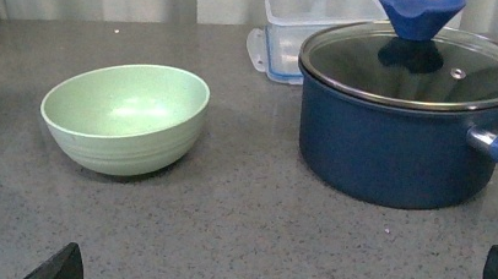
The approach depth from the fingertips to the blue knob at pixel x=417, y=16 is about 26.2 cm.
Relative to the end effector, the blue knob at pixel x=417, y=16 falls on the right.
